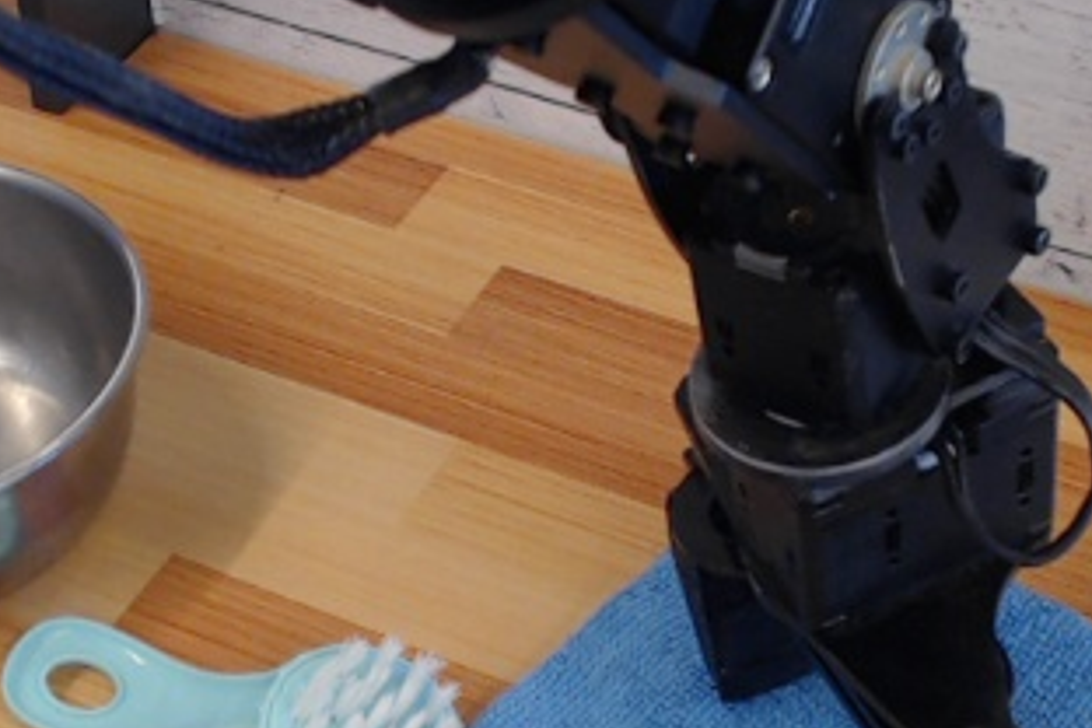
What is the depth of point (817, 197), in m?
0.273
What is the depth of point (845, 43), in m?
0.261
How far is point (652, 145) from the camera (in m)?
0.284
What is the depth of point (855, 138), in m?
0.272
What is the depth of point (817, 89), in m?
0.260
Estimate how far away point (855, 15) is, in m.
0.261
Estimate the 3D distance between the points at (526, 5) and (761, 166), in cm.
6.1
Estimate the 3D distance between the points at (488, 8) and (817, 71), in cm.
5.8
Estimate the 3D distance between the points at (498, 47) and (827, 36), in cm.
4.0
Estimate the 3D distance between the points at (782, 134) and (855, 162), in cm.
2.0
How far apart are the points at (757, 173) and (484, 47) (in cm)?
3.8
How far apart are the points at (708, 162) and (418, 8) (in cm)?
7.1
